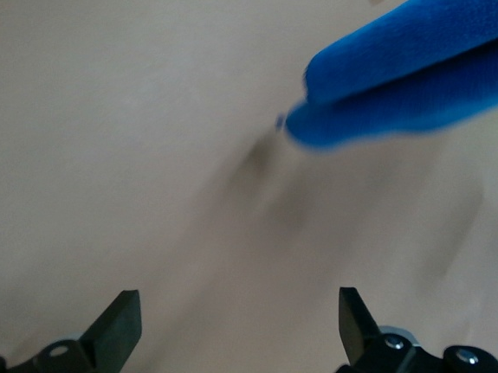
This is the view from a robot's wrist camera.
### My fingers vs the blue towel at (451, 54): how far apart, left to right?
Looks like 11.8 cm right.

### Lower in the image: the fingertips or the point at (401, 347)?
The point at (401, 347) is lower in the image.

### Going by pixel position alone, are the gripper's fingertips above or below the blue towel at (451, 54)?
In the image, the gripper's fingertips are below the blue towel at (451, 54).

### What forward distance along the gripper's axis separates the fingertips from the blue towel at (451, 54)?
Looks like 3.6 cm.

